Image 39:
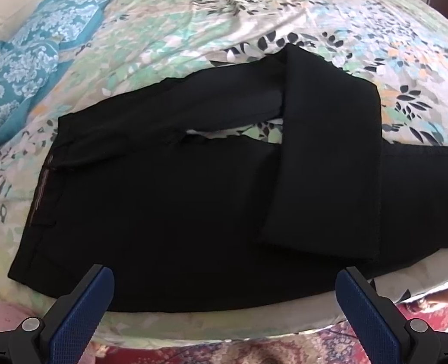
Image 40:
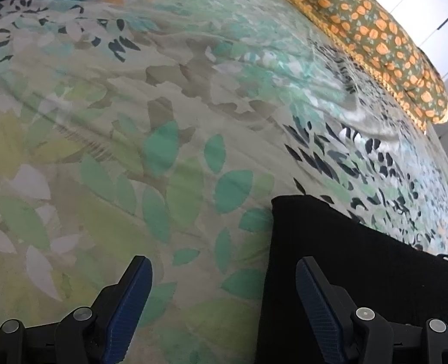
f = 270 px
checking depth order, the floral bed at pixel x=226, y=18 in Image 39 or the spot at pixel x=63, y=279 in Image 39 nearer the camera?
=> The spot at pixel x=63, y=279 in Image 39.
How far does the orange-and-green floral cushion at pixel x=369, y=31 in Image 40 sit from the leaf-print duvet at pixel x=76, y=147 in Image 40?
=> 41.9 inches.
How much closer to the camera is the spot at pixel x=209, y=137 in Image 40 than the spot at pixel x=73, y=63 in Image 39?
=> 14.2 inches.
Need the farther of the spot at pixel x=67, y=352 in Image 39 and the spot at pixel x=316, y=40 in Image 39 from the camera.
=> The spot at pixel x=316, y=40 in Image 39.
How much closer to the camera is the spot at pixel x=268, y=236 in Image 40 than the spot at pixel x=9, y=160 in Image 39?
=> 8.1 inches.
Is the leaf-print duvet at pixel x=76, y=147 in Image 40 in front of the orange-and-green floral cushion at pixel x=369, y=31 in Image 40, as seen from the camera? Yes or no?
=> Yes.
